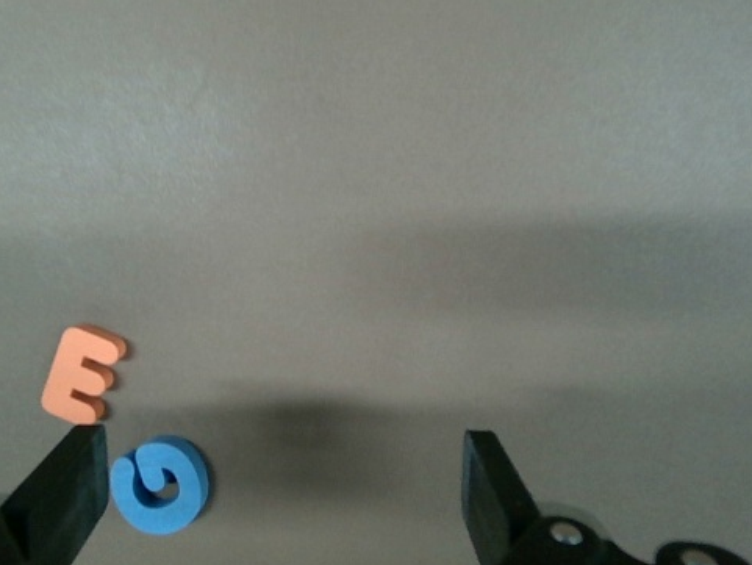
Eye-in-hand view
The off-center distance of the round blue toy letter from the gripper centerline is 4.3 cm to the left.
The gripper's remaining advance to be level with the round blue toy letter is 3.7 cm.
